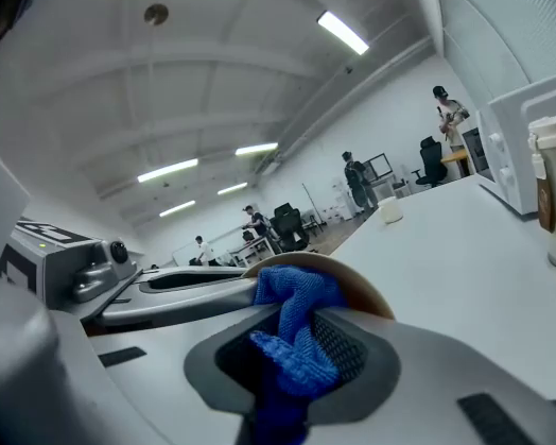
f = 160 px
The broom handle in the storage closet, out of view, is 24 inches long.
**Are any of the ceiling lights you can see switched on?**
Yes, several long ceiling lights are glowing.

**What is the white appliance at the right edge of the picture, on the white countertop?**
It looks like a white microwave oven.

**In terms of distance to the camera, which is greater: the blue cloth at pixel x=292, y=294 or the spot at pixel x=303, y=86? Answer in JSON.**
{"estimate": "spot at pixel x=303, y=86"}

**Tell me the distance from the viewpoint to the spot at pixel x=331, y=219. I need it in feet. Answer in JSON.**
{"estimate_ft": 15}

**Judging from the image, how far is the blue cloth at pixel x=292, y=294 from the spot at pixel x=331, y=219? I need it in feet. Answer in JSON.**
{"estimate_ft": 15}

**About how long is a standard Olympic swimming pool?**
A standard Olympic swimming pool is 50 meters long.

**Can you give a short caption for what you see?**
A robot's gripper works at a white counter in a bright room, with several people in the background.

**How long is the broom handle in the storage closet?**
24 inches.

